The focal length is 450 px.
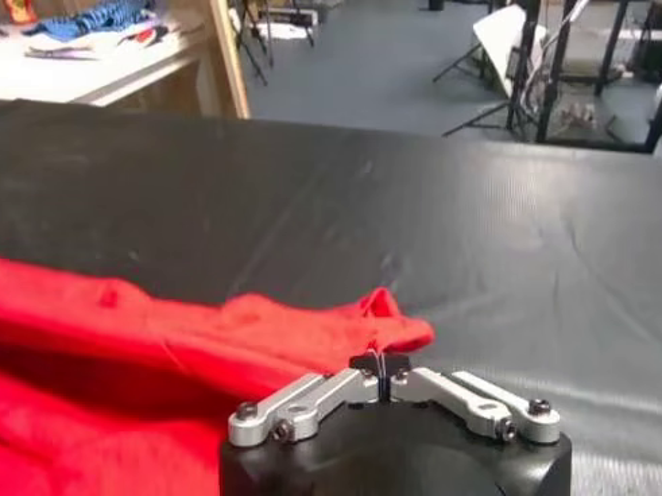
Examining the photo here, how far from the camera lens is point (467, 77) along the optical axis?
3211mm

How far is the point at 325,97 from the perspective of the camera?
3.029 m

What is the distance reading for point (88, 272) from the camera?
394mm

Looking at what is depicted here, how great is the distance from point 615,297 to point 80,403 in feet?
1.240

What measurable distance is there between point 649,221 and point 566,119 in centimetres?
237.5

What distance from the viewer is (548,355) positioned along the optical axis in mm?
290

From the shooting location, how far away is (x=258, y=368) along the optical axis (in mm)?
257

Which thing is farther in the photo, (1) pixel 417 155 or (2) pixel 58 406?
(1) pixel 417 155

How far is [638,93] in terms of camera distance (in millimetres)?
2794

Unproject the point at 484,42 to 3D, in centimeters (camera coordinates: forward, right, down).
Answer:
(275.6, 97.1, -129.5)

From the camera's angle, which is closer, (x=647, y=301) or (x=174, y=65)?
(x=647, y=301)

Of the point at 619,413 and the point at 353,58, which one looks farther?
the point at 353,58

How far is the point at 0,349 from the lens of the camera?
1.020ft

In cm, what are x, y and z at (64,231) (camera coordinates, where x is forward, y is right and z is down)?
(44.8, -26.0, -1.6)

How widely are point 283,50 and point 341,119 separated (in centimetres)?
163.5

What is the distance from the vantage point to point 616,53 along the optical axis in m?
3.183

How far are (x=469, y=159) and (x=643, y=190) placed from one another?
0.181 meters

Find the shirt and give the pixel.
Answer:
(86, 351)
